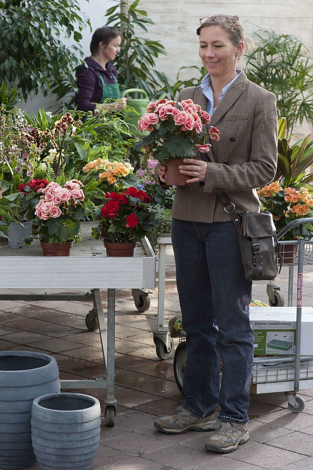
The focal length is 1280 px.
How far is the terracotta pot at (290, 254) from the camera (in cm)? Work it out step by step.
Opposite edges: (289, 244), (289, 264)
Real size ≈ 10.3 cm
Apparent size = 264 - 244 = 20 px
Depth = focal length × real size / apparent size = 1280 × 10.3 / 20 = 659.2 cm
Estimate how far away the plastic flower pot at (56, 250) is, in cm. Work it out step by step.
Opposite edges: (40, 246), (72, 247)
Real size ≈ 13.3 cm
Apparent size = √((72 - 40)² + (247 - 246)²) = 32 px
Depth = focal length × real size / apparent size = 1280 × 13.3 / 32 = 532.0 cm
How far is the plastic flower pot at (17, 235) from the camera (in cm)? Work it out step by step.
Opposite edges: (19, 223), (19, 248)
Real size ≈ 11.4 cm
Apparent size = 248 - 223 = 25 px
Depth = focal length × real size / apparent size = 1280 × 11.4 / 25 = 583.7 cm
